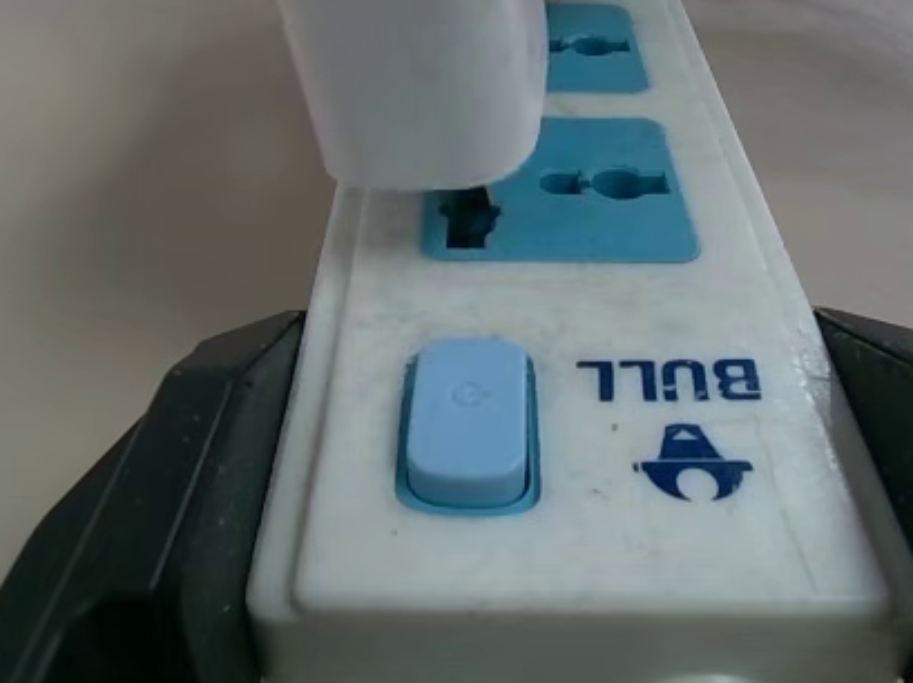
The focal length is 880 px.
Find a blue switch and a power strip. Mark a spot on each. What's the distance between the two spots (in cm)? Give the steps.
Blue switch: pixel (472, 414), depth ≈ 8.2 cm
Power strip: pixel (704, 570), depth ≈ 7.3 cm
Difference in the image plane ≈ 2.3 cm
Depth difference = 8.2 - 7.3 = 0.9 cm
Total distance = √(difference in the image plane² + depth difference²) = √(2.3² + 0.9²) = 2.5 cm
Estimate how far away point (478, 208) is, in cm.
10.9
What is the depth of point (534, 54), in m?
0.099
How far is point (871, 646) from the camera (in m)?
0.072
